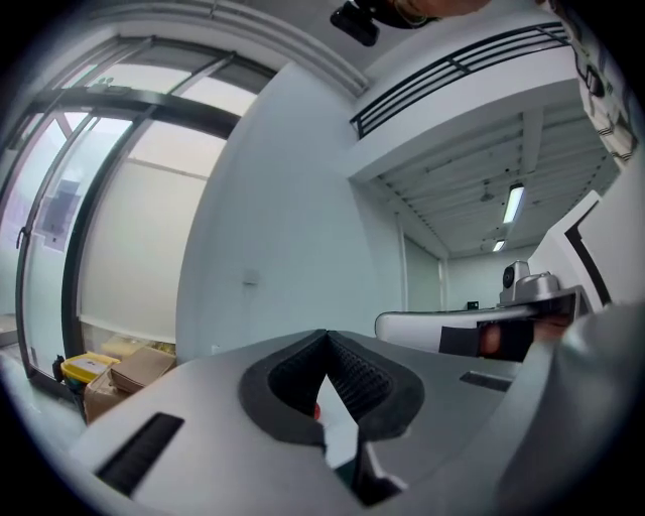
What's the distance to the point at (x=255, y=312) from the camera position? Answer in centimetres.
77.9
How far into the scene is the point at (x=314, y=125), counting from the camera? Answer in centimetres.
134.5
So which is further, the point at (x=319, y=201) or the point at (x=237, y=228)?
point at (x=319, y=201)
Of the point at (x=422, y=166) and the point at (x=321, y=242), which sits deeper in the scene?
point at (x=422, y=166)
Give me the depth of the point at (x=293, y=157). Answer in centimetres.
110.5
